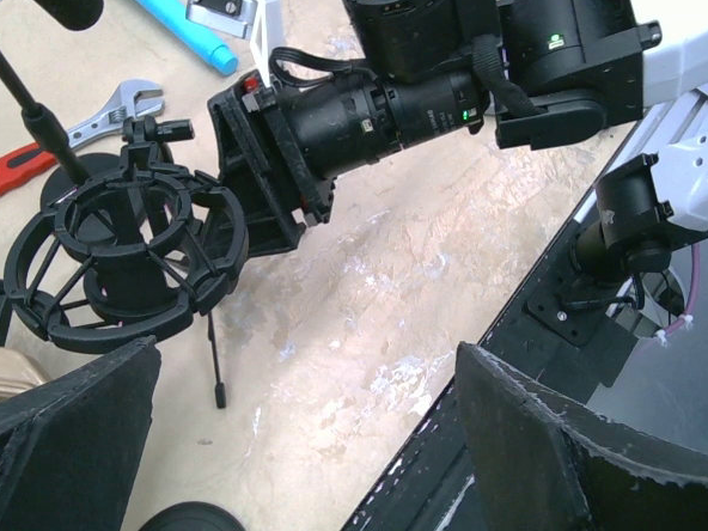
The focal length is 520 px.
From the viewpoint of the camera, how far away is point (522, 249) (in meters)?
0.565

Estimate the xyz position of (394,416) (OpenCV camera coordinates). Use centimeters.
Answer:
(3.7, 14.3, 48.5)

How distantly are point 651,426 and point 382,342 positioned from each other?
271mm

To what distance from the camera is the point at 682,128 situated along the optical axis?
25.43 inches

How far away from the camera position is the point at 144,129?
0.258 m

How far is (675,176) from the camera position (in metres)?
0.404

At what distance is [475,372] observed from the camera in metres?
0.128

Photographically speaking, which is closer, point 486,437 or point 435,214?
point 486,437

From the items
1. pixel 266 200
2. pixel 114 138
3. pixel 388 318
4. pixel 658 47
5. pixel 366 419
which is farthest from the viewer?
pixel 114 138

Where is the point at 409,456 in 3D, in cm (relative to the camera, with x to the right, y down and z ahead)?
(5.1, 17.5, 47.1)

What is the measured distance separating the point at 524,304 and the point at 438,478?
0.639 ft

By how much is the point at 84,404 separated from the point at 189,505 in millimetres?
391

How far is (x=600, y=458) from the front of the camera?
0.072 m

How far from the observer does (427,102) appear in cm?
28.6

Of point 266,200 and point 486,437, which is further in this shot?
point 266,200

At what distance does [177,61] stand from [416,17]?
0.463 meters

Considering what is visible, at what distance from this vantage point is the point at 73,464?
0.093 meters

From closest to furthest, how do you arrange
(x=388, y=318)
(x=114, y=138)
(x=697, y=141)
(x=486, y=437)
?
1. (x=486, y=437)
2. (x=697, y=141)
3. (x=388, y=318)
4. (x=114, y=138)

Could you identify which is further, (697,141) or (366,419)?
(366,419)

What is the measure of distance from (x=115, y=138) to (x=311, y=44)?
0.263 metres

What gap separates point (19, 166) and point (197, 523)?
1.313 feet

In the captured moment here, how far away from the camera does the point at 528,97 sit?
27.0 cm

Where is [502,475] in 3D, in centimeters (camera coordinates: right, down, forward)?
(3.1, 4.4, 10.8)
